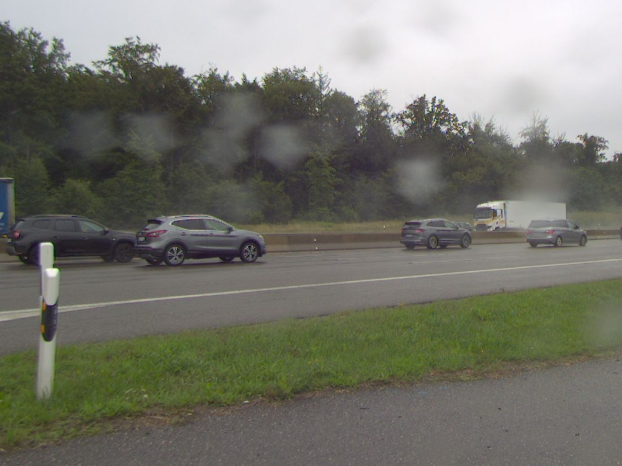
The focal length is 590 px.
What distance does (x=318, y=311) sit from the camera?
751 centimetres

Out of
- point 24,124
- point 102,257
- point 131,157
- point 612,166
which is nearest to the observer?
point 612,166

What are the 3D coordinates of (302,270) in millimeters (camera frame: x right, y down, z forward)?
(-188, 843, 13930)

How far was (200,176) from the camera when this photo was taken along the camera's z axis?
8082 centimetres

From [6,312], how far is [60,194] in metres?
64.8

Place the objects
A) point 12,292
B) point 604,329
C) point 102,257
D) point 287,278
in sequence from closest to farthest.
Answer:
point 604,329 < point 12,292 < point 287,278 < point 102,257

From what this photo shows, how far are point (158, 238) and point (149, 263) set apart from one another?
0.86m

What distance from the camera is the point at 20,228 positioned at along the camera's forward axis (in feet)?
65.6

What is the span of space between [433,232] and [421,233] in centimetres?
108

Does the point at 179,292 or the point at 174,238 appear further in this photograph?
the point at 174,238

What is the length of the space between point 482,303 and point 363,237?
2472 cm

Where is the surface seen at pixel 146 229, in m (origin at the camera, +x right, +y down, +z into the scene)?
(-4.94, -0.11, 18.46)

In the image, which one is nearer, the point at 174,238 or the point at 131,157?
the point at 174,238

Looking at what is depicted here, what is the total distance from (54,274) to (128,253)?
14.3 metres

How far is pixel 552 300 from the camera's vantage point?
9051mm

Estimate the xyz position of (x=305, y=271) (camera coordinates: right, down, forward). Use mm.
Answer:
(-101, 847, 13947)

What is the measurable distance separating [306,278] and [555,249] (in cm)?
772

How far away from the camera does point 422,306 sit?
26.0 feet

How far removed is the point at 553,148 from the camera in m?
4.66

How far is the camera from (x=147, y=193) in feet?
232

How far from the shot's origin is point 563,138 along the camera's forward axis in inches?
177

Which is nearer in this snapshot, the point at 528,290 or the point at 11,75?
the point at 528,290

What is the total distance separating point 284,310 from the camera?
7.39 metres
